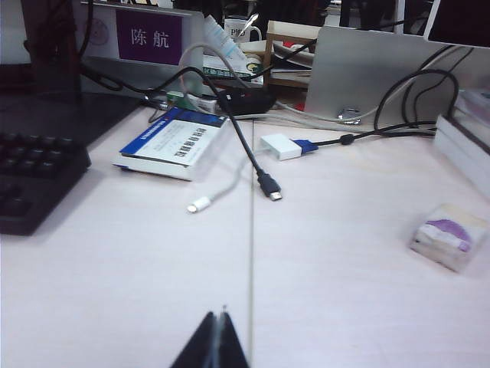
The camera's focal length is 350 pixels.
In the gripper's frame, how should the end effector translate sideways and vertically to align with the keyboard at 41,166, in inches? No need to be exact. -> 8 left; 3 down
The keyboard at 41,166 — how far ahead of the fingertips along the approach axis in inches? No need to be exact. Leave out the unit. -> 10
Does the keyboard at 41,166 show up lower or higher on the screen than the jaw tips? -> higher
